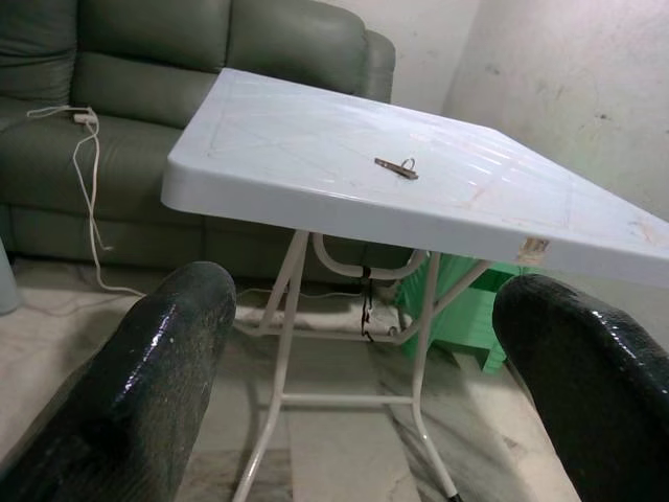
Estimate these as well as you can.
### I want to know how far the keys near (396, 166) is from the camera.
Around 54.7 cm.

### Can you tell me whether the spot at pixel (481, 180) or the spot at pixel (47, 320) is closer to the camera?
I'd say the spot at pixel (481, 180).

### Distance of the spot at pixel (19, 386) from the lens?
Approximately 90.9 cm.

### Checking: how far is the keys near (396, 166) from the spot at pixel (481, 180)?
The distance is about 14.8 cm.

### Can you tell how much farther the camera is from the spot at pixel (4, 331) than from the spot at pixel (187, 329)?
About 94.8 cm further away.

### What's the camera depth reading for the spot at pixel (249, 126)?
Somewhere near 56.5 cm.

